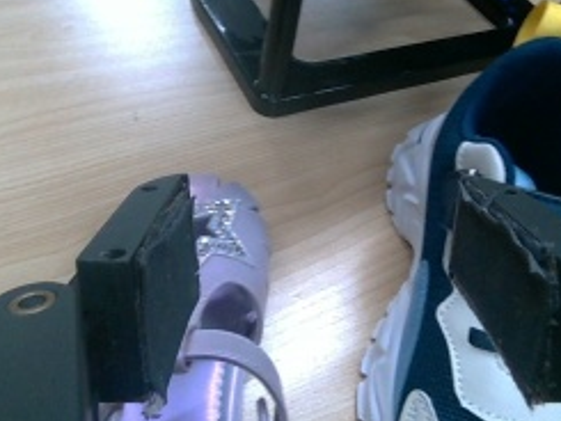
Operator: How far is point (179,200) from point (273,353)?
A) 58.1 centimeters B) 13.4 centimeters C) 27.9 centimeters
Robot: B)
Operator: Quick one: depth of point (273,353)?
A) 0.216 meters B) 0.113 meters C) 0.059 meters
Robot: A)
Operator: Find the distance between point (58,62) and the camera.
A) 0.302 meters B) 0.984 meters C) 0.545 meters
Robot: A)
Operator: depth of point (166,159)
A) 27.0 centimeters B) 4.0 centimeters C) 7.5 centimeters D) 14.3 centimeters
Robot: A)
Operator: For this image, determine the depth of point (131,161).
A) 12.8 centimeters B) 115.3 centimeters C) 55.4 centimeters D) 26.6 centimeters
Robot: D)
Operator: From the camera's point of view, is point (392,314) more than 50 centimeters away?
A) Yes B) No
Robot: B)
